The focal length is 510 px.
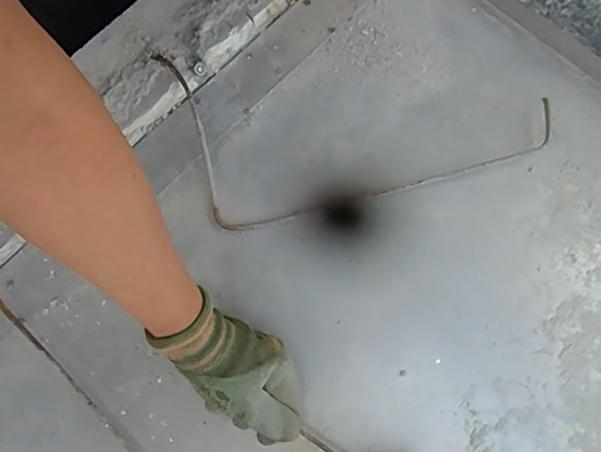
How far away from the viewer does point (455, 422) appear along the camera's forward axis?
0.461 meters

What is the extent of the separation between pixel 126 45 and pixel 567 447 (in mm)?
593

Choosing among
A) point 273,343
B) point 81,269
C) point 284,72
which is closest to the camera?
point 81,269

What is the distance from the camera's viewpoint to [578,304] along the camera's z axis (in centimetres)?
48.4

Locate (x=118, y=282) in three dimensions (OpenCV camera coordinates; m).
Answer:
(-0.124, 0.039, 0.344)

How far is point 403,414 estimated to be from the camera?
467mm

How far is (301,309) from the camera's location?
498 mm

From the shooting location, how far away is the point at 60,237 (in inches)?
12.26

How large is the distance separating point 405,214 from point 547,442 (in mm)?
241

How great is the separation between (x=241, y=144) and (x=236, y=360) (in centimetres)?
23.4

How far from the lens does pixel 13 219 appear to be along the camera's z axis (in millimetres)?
303

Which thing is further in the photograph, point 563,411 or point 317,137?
point 317,137

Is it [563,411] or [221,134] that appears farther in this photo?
[221,134]

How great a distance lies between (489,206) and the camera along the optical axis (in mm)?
508

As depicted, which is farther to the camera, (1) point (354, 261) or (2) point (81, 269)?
(1) point (354, 261)

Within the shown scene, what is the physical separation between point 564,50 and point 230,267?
418mm

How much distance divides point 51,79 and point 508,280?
16.67 inches

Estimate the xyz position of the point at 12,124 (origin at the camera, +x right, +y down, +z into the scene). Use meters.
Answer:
(-0.146, -0.051, 0.257)

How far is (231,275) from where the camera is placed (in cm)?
50.8

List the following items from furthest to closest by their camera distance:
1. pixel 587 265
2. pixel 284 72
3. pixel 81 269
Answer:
pixel 284 72 > pixel 587 265 > pixel 81 269

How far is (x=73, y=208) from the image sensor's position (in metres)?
0.300

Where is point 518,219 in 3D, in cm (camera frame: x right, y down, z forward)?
(21.8, -0.7, 50.5)

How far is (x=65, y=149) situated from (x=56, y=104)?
0.084 feet
